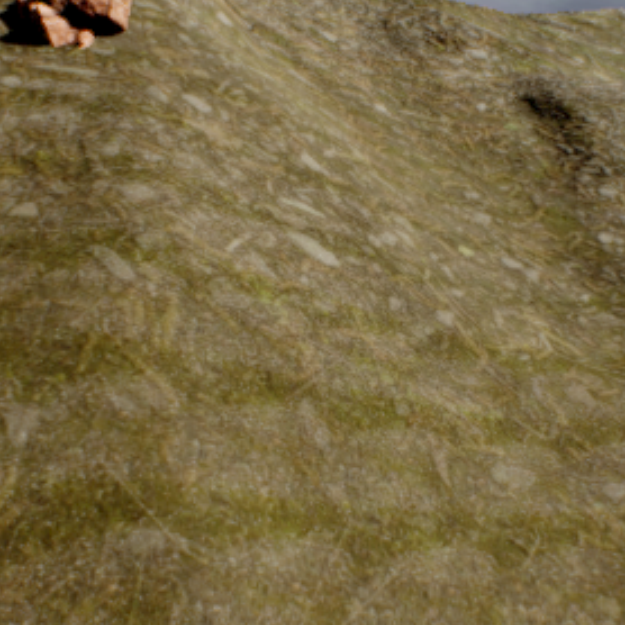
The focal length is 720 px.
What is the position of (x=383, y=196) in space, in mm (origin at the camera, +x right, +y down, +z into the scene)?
(2542, -4057, 24702)

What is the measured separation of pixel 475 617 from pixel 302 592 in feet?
10.8

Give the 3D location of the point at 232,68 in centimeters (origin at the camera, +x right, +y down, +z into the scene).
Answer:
(-276, -879, 2583)

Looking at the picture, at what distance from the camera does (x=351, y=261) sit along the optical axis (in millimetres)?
20685

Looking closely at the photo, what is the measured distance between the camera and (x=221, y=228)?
745 inches

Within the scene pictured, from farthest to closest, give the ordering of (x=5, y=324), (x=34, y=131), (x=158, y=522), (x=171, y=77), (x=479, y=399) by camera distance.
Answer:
1. (x=171, y=77)
2. (x=34, y=131)
3. (x=479, y=399)
4. (x=5, y=324)
5. (x=158, y=522)

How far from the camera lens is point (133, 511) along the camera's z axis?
12707 millimetres

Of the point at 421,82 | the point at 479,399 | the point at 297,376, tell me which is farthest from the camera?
the point at 421,82

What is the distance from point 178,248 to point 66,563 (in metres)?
7.90

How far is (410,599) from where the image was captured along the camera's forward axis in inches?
515

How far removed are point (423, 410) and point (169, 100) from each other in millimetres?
12455

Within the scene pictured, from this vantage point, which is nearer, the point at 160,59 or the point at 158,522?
the point at 158,522

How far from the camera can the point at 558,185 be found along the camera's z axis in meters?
30.3

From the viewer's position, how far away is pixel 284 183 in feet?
72.0

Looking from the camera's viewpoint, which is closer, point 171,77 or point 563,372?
point 563,372

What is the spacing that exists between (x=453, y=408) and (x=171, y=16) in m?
18.2

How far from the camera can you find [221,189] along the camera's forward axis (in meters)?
20.2

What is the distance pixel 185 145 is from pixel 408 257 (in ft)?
24.5

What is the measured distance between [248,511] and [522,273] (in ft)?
49.4

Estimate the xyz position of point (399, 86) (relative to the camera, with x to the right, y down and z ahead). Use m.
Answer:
(4.58, -11.70, 36.48)

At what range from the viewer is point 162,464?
1349cm

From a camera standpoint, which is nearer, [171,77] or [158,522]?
[158,522]

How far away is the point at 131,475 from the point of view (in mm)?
13175
